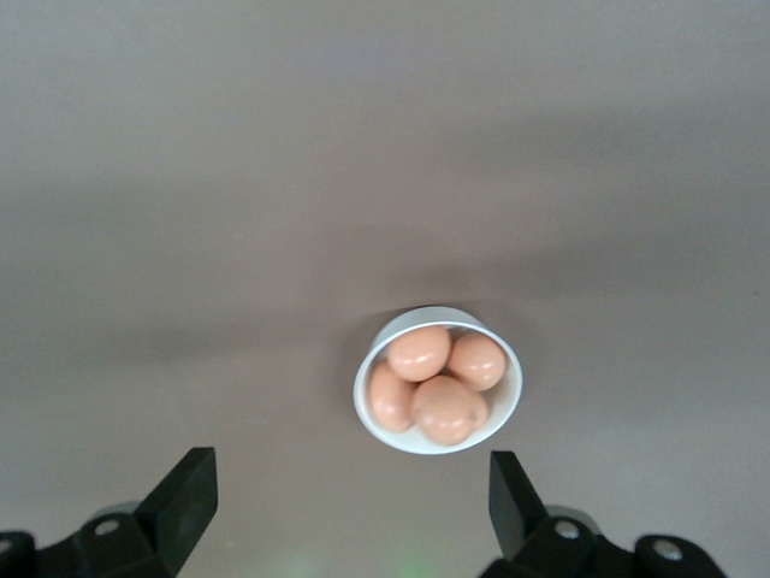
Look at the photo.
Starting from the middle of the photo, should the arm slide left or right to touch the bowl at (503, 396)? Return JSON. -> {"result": "right"}
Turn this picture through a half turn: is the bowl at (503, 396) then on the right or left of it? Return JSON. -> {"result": "left"}
